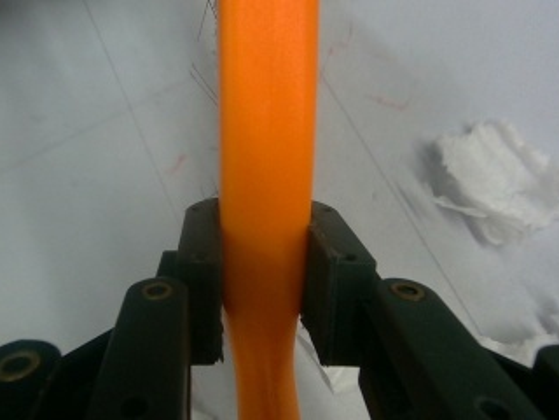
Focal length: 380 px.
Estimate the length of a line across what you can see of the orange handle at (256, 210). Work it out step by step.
Actual size ≈ 2.1 cm
Opposite edges: (220, 210), (310, 210)
Size in pixels = 310 − 220 = 90 px
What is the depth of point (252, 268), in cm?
8.9
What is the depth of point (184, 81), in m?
0.194
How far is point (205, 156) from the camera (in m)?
0.182
